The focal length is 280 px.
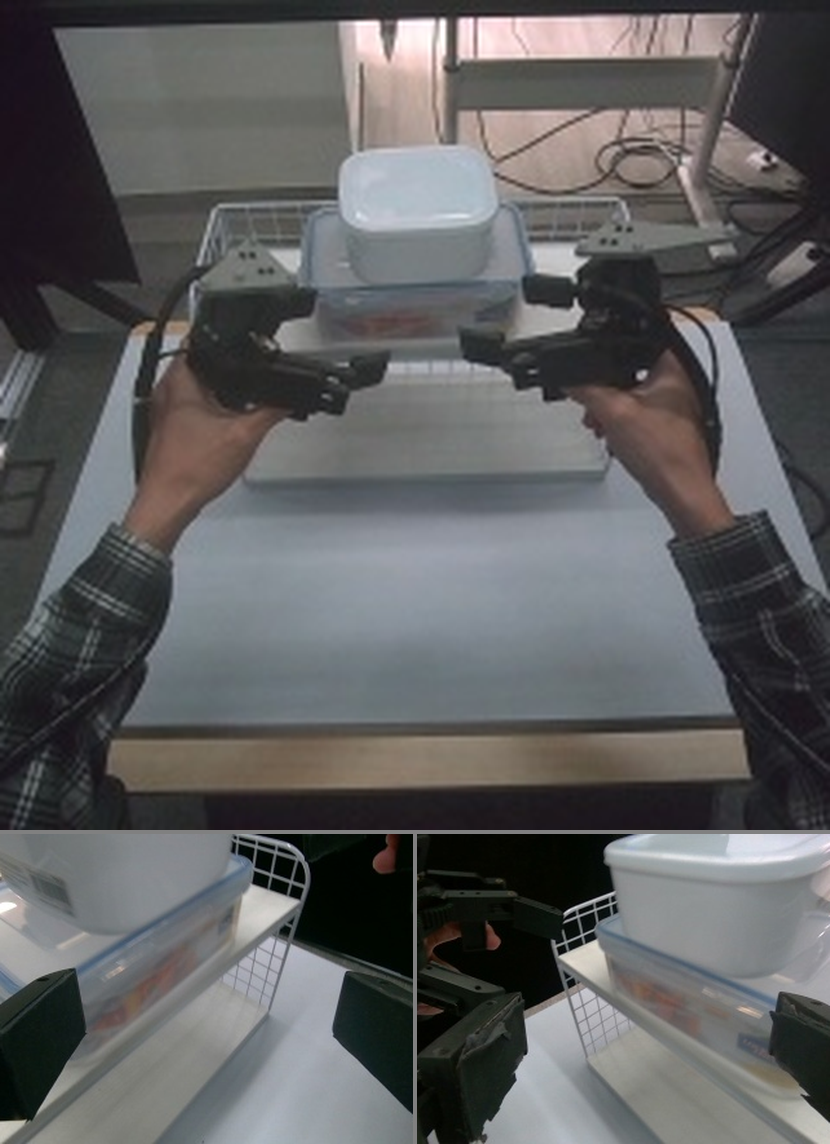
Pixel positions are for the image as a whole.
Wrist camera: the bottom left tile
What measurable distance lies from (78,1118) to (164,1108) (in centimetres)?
10.1

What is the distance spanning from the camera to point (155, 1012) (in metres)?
0.194

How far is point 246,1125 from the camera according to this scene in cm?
33.8

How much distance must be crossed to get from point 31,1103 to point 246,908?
0.898 feet

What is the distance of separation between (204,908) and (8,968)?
11.5 centimetres

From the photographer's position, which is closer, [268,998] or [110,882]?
[110,882]

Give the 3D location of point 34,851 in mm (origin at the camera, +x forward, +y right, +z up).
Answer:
(115, -74, 59)

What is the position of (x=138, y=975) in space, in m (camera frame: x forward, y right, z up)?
(0.157, -0.039, 0.008)

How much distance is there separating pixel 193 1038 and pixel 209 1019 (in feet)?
0.144

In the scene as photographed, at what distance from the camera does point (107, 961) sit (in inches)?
5.24

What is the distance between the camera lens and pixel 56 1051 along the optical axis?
0.074m

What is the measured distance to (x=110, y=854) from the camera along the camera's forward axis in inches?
4.67

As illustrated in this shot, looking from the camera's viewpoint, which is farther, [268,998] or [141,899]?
[268,998]

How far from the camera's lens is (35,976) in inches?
4.45

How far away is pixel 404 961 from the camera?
4.331 feet

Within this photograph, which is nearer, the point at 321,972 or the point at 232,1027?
the point at 232,1027

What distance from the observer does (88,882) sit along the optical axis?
12.3 centimetres
